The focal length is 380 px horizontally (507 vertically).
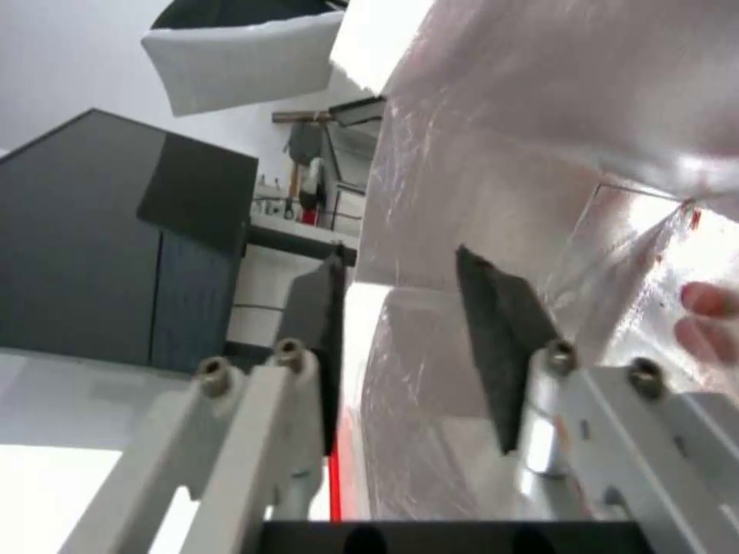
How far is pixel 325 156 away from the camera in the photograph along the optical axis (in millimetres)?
2198

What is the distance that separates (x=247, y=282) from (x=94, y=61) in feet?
6.37

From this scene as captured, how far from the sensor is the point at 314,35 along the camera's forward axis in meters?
1.43

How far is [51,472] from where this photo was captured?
0.72 metres

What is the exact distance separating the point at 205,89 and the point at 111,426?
1055mm

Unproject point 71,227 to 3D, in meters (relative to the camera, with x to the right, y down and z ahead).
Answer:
(-0.660, -0.080, 0.818)

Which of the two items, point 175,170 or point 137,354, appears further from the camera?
point 175,170

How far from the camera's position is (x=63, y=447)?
70.3 cm

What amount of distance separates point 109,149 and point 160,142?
0.564 feet

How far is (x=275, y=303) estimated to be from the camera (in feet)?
3.85

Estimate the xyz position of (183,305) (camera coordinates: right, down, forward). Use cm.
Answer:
(-39.8, 4.6, 79.1)

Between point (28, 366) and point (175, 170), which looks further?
point (175, 170)

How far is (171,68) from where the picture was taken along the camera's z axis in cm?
130.0

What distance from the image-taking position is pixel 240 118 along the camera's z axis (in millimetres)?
2513

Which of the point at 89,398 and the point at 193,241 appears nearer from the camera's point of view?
the point at 89,398

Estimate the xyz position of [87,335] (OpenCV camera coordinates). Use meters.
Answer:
(-0.497, 0.079, 0.650)

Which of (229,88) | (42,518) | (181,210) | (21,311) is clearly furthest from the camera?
(229,88)

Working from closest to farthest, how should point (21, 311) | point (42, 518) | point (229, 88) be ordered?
point (21, 311)
point (42, 518)
point (229, 88)

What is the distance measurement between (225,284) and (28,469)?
1.437 feet

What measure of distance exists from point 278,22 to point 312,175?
0.82 m

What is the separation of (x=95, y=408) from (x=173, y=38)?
868 mm

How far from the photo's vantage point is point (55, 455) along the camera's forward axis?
2.311 ft

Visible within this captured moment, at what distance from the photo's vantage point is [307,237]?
1.50 metres
